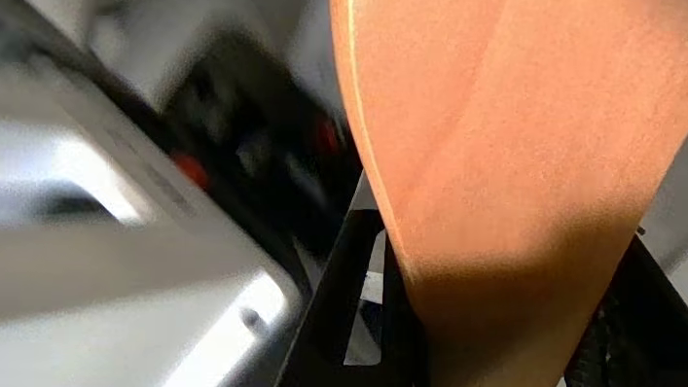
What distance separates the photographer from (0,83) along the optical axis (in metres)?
0.34

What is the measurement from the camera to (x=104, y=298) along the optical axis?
9.77 inches

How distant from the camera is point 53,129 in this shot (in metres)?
0.34

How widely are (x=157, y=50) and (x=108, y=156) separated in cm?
27.3

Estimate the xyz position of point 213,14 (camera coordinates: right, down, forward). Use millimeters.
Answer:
(-106, -151, 545)

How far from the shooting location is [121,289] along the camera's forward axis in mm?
258

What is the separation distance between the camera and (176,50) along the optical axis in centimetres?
57.4

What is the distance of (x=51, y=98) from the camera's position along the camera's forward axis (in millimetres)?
361

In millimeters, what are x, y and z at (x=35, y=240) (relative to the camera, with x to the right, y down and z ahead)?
(-112, 17, 248)

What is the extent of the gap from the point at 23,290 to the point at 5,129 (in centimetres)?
12.0

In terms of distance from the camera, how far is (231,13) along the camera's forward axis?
535 millimetres

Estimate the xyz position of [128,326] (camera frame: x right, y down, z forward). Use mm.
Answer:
(-85, 54, 268)

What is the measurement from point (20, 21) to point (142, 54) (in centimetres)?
18.3

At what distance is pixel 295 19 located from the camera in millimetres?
493

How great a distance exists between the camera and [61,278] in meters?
0.24
